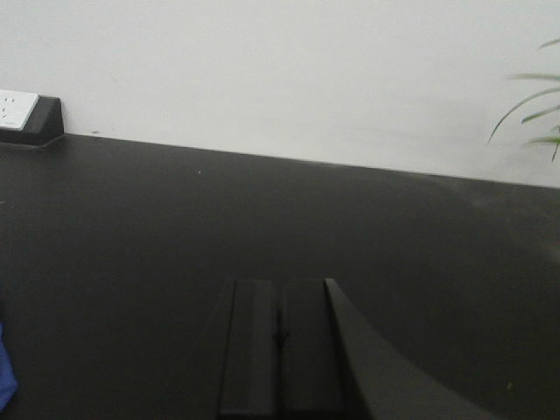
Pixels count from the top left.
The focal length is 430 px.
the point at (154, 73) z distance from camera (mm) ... 791
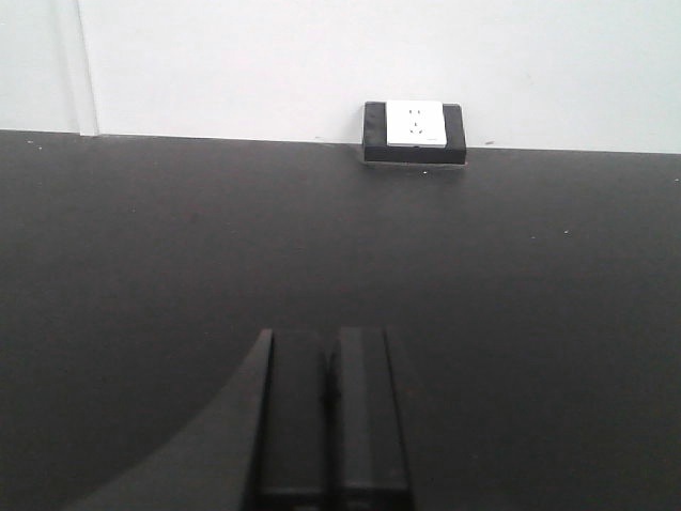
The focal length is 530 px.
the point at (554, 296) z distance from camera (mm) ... 467
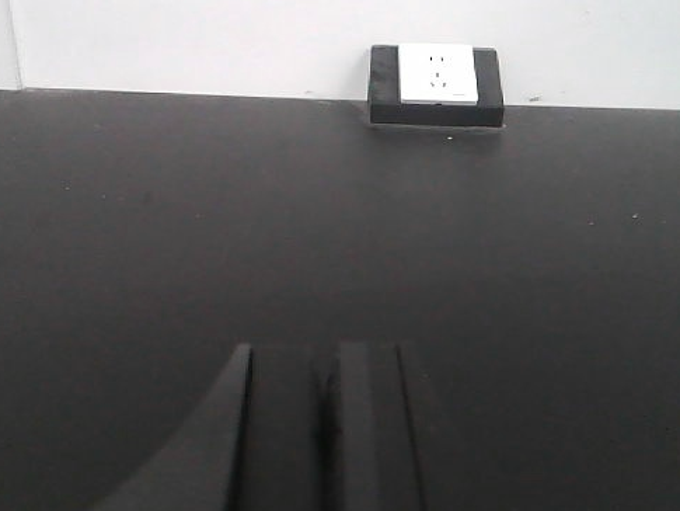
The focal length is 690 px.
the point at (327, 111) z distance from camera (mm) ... 793
